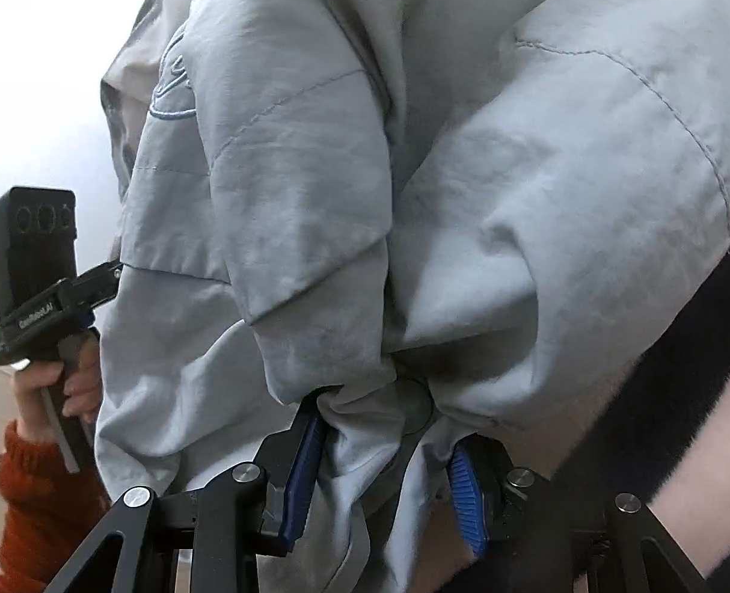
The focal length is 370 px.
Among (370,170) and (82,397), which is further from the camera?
(82,397)

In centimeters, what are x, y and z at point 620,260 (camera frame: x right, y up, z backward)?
(4.9, 0.8, -5.9)

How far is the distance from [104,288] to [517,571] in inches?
9.14

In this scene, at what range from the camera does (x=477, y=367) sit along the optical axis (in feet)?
0.281

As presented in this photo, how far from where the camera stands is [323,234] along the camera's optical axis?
7.9cm

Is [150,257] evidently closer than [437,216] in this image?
No

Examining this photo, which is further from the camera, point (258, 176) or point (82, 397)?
point (82, 397)

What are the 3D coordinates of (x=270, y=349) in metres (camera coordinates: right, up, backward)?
(-0.024, -0.014, -0.093)

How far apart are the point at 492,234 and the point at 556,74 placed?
0.142 ft

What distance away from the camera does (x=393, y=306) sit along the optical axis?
90 mm

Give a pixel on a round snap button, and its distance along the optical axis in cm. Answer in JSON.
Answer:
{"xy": [414, 402], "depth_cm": 10.1}

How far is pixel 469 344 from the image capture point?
8.6cm

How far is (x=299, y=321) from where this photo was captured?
0.287 feet

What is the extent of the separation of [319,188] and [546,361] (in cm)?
6.2

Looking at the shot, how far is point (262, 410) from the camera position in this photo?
129mm

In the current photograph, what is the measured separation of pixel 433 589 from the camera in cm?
10.5

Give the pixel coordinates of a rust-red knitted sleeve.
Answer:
[32, 482]

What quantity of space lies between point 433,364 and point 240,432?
8.2 centimetres

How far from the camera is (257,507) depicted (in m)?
0.072
